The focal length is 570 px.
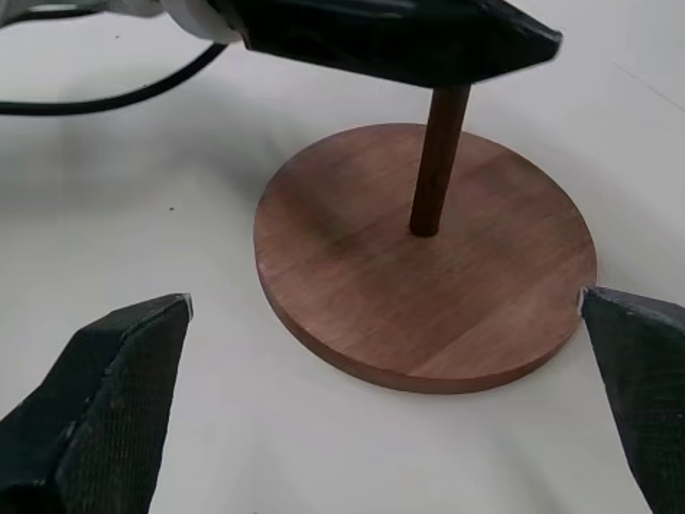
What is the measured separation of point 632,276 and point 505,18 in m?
0.159

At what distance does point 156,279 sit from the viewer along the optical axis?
0.223 m

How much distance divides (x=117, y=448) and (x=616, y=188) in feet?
0.878

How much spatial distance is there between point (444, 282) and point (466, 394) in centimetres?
4.3

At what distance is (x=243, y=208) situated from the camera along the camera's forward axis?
9.87 inches

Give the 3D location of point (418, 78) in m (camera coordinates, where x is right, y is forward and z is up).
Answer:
(0.018, 0.135, 0.042)

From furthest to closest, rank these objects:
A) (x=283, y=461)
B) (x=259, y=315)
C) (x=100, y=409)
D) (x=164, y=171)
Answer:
(x=164, y=171) → (x=259, y=315) → (x=283, y=461) → (x=100, y=409)

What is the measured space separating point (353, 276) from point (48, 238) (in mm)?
128

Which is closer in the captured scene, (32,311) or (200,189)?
(32,311)

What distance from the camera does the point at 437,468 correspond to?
181 mm

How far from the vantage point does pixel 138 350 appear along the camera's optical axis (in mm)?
77

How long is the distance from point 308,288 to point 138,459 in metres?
0.139

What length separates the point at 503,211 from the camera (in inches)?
9.68

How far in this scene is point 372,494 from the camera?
17.4cm

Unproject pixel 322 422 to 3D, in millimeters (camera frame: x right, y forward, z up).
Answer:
(-7, 189, -55)

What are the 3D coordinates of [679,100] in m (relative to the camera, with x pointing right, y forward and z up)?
(0.198, 0.337, 0.092)

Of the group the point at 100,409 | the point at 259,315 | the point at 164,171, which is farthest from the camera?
the point at 164,171

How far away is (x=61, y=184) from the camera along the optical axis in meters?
0.253

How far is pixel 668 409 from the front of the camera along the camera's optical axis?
7.8 centimetres

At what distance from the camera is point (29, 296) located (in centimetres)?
21.4

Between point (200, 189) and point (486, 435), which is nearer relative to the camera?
point (486, 435)

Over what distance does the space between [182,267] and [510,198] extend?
14.3cm

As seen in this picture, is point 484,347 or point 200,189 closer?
point 484,347
